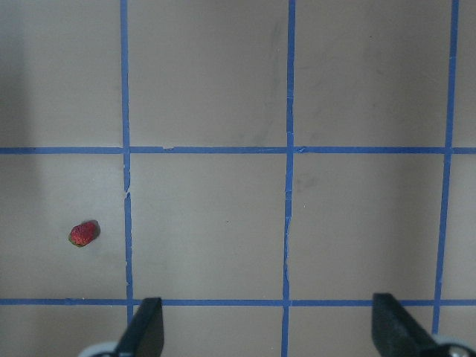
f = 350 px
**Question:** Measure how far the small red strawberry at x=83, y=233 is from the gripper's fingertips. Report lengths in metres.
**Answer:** ~0.418 m

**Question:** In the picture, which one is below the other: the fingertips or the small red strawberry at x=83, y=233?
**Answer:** the fingertips

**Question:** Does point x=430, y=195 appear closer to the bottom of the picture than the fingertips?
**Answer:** no

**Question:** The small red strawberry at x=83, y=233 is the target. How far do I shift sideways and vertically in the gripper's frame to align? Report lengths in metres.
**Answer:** left 0.242 m / down 0.057 m

